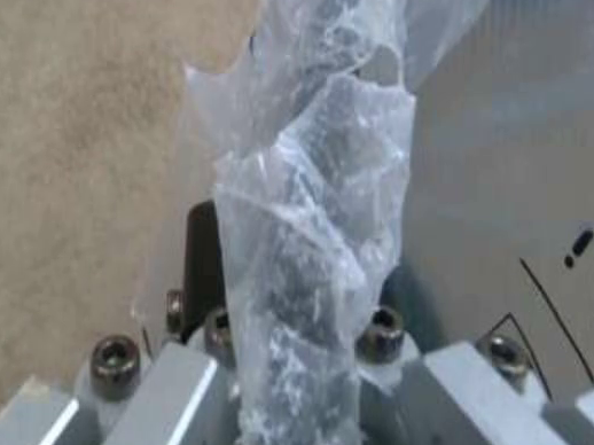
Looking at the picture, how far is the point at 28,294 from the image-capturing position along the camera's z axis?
375 millimetres

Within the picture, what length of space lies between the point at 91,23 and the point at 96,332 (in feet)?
0.66

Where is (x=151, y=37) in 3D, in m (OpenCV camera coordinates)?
(-0.123, -0.118, 0.462)

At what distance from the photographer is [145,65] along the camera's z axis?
1.484ft

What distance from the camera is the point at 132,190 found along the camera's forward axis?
0.42m

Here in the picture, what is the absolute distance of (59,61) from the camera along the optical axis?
43.4cm

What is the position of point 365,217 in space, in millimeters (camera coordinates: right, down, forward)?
(12, -1, 108)

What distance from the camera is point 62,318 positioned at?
377 mm

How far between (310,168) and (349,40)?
0.067ft

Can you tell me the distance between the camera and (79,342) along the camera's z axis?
0.38 meters

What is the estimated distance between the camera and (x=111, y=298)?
0.39 meters

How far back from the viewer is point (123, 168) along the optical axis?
42.2 cm

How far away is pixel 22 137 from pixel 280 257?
1.225 feet

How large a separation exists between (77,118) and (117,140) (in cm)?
3.5

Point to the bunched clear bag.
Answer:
(320, 240)
